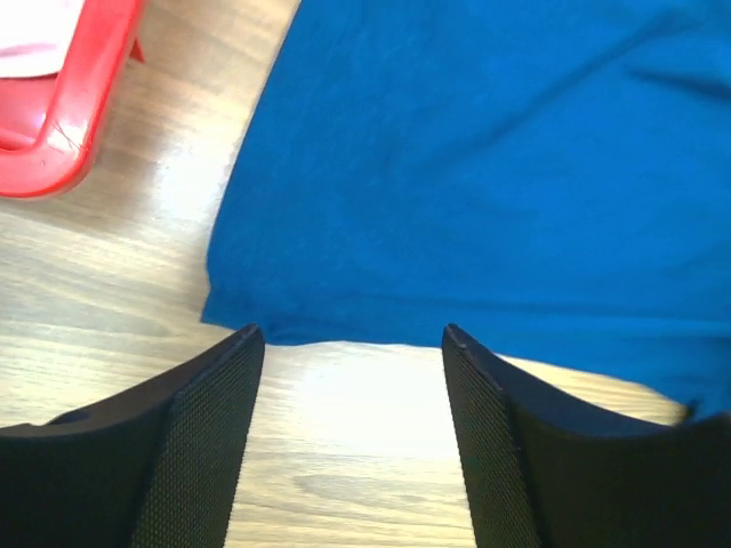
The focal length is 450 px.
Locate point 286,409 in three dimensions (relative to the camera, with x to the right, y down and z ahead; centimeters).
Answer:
(-4.6, 7.3, 25.0)

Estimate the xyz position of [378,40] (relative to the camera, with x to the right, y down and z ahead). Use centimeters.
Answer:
(0.6, -13.4, 24.9)

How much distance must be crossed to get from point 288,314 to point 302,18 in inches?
6.21

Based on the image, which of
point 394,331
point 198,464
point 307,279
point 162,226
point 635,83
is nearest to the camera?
point 198,464

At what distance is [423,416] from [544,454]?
0.227m

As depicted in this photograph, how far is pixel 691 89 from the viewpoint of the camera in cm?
32.9

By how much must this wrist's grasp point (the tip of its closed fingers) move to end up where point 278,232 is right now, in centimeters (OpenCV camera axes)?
(-4.2, -4.4, 8.9)

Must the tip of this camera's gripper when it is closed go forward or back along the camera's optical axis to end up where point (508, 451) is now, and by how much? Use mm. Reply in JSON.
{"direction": "back", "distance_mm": 72}

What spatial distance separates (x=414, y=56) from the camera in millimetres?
256

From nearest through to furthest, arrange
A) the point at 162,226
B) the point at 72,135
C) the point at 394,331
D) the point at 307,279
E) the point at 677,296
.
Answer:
the point at 72,135, the point at 162,226, the point at 307,279, the point at 394,331, the point at 677,296

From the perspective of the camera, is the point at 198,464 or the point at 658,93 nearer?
the point at 198,464

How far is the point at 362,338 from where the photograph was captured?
26.2 centimetres

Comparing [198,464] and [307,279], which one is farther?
[307,279]

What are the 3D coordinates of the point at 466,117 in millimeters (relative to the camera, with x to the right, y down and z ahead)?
(59, -98, 269)

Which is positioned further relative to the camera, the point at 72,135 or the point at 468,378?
the point at 72,135

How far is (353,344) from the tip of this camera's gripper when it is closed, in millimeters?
113

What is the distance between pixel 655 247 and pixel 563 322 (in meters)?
0.098

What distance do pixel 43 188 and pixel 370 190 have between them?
0.514ft

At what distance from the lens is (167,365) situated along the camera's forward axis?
0.227m

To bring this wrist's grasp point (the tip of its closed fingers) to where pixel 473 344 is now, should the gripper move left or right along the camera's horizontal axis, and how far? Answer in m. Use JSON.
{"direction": "right", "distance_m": 0.035}

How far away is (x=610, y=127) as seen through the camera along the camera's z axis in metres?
0.308

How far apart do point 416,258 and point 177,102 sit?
0.152m

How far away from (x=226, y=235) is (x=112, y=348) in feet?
0.256

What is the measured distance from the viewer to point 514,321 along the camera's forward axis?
0.296m

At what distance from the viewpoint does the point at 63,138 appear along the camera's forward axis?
0.452ft

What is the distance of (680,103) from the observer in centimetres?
32.9

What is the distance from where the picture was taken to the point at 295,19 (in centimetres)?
23.4
